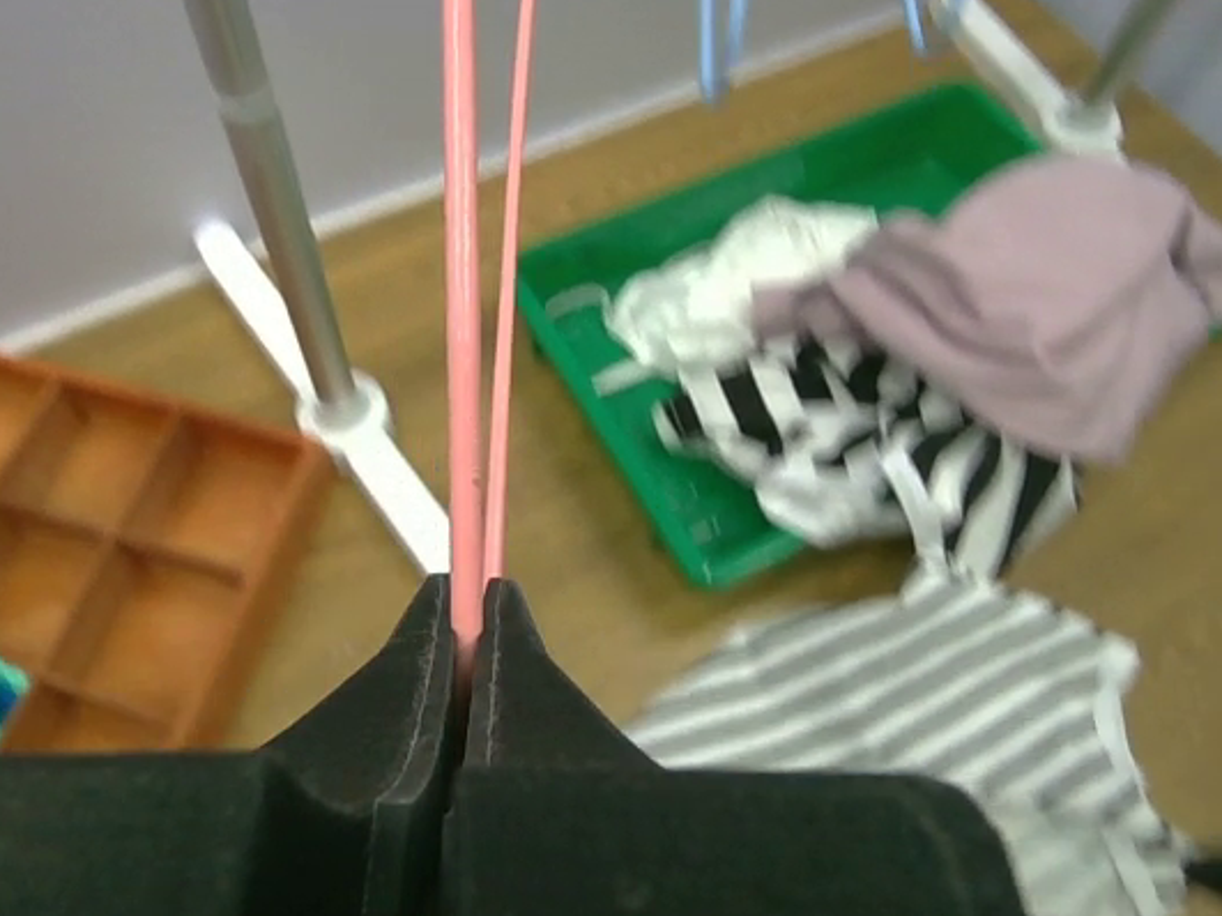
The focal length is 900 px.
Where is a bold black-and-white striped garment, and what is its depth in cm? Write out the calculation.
Position in the image: (813, 424)
Edge pixels: (716, 370), (1023, 552)
Apparent span = sqrt((1023 - 716)^2 + (552 - 370)^2) = 357 px
Real span: about 18.9 cm
Depth = focal length * real span / apparent span = 900 * 18.9 / 357 = 47.6 cm
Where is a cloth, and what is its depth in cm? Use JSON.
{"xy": [1068, 286], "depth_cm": 42.7}
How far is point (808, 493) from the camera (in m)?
0.473
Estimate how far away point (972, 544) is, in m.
0.460
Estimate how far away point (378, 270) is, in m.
0.642
